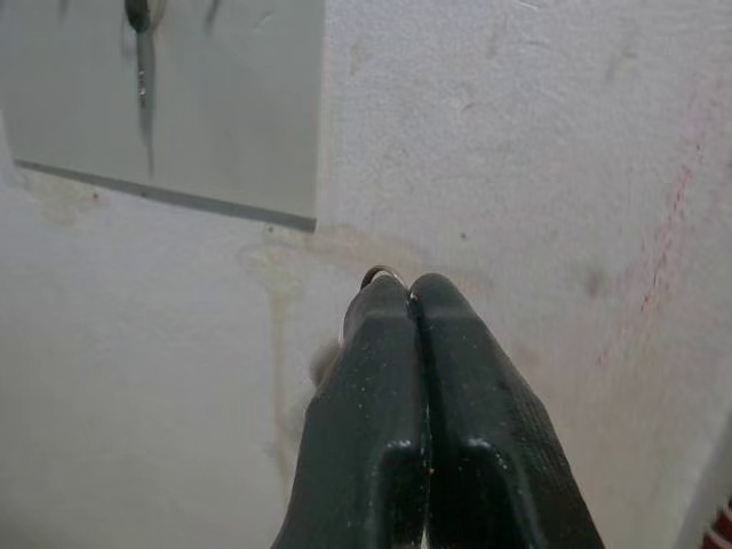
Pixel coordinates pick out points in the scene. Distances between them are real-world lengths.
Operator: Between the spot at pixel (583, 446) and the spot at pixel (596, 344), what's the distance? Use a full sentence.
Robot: distance from the spot at pixel (583, 446) to the spot at pixel (596, 344) is roughly 7.1 cm
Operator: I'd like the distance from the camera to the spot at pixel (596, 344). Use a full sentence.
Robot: As far as I can tell, the spot at pixel (596, 344) is 25.9 cm from the camera.
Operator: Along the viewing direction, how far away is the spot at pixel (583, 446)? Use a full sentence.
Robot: The scene depth at the spot at pixel (583, 446) is 28.3 cm.
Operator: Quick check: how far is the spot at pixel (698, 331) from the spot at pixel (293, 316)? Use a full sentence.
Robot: The vector from the spot at pixel (698, 331) to the spot at pixel (293, 316) has a length of 24.1 cm.
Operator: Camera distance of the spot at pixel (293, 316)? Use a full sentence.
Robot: The z-distance from the camera to the spot at pixel (293, 316) is 33.1 cm.
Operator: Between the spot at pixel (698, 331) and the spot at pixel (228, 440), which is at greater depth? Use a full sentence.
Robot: Of the spot at pixel (698, 331) and the spot at pixel (228, 440), the more remote from the camera is the spot at pixel (228, 440).
